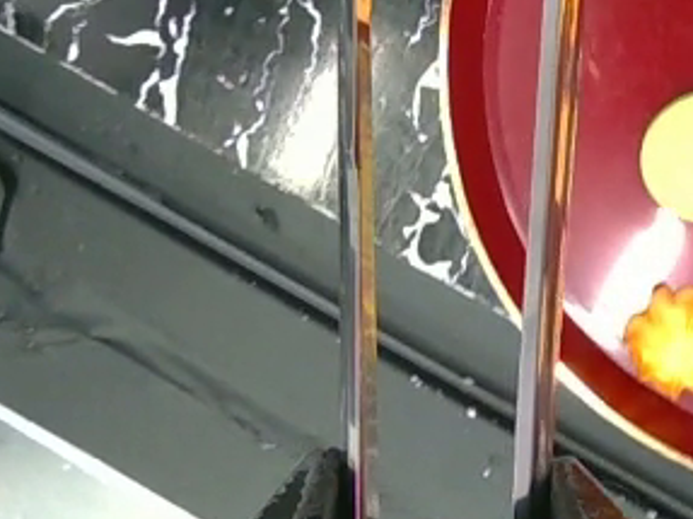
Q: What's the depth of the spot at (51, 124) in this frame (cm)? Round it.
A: The spot at (51, 124) sits about 44 cm away.
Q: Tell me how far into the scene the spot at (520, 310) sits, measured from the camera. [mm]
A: Close to 344 mm.
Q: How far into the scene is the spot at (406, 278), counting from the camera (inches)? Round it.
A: It's 16 in away.
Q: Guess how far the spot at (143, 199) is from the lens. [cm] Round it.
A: Depth: 43 cm.
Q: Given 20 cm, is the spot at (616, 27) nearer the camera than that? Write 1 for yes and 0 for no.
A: 0
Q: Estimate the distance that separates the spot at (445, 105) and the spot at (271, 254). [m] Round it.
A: Roughly 0.12 m.
